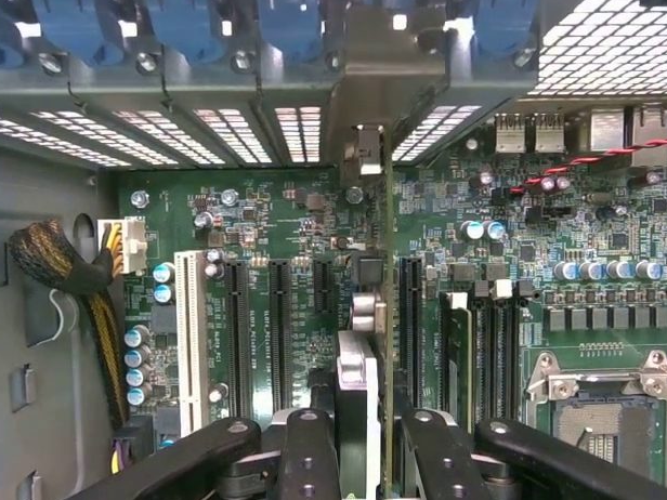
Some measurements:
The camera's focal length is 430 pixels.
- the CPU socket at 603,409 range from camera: 20.8 cm.
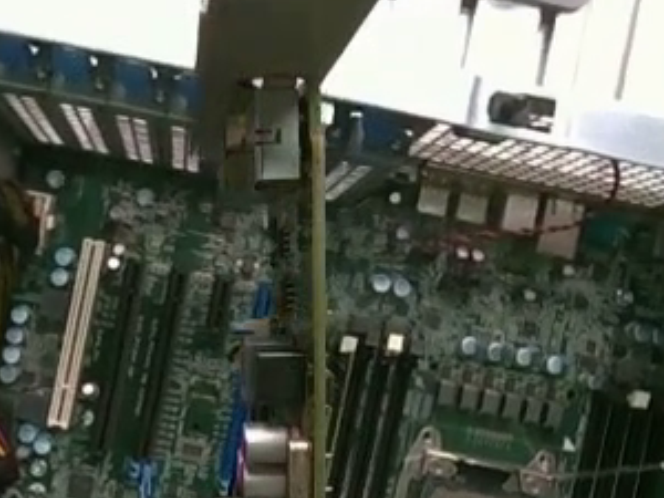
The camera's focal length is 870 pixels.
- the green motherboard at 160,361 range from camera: 38.5 cm.
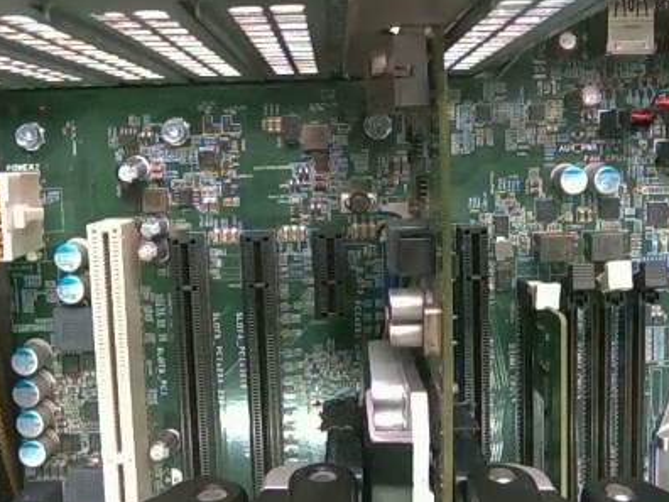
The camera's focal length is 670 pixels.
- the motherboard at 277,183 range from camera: 19.4 cm.
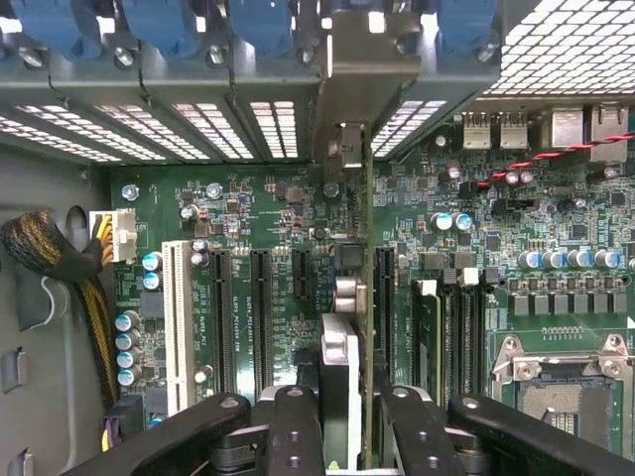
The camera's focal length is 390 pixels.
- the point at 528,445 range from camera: 8.5 cm.
